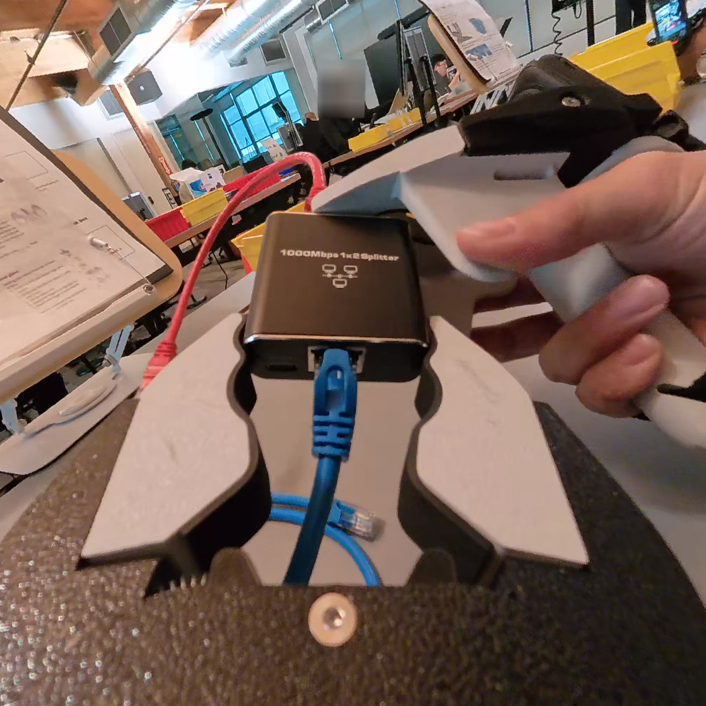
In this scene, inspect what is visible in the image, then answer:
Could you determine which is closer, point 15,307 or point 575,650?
point 575,650

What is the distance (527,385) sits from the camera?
0.250 meters

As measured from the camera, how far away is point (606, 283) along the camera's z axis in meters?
0.140

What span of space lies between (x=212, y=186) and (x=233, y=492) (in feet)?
9.110

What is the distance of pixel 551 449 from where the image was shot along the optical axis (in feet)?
0.261

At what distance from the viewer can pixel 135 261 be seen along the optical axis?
0.468 meters

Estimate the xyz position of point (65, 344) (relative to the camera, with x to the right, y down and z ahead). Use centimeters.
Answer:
(-28.7, -0.9, 37.4)

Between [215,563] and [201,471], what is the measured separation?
0.063 ft

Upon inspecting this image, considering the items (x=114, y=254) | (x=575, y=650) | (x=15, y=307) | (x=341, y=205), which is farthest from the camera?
(x=114, y=254)

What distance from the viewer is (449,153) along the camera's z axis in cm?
12.9

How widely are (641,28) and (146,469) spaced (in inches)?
40.30

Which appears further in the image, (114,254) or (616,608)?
(114,254)

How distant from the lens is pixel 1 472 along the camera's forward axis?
0.422 meters

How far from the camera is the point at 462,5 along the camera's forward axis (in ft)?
3.609

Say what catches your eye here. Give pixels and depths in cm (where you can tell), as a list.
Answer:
- blue ethernet cord (332, 406)
- stand (155, 268): 47.8 cm
- black switch (336, 286): 11.9 cm

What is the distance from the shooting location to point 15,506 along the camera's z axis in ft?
1.146

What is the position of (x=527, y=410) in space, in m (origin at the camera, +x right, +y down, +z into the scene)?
(0.039, 0.013, 0.089)

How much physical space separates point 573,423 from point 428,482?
177 millimetres
